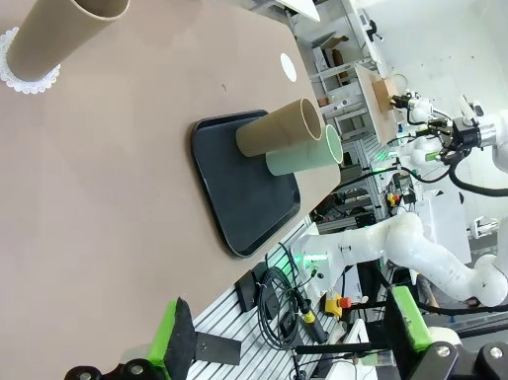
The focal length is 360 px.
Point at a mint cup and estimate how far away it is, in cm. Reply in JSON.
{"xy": [311, 155], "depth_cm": 73.9}
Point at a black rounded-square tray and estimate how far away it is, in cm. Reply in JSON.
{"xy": [252, 200], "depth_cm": 72.4}
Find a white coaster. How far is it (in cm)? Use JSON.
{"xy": [28, 87], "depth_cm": 35.3}
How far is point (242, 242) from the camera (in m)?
0.667
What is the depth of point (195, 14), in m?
0.698
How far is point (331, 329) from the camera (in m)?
1.236
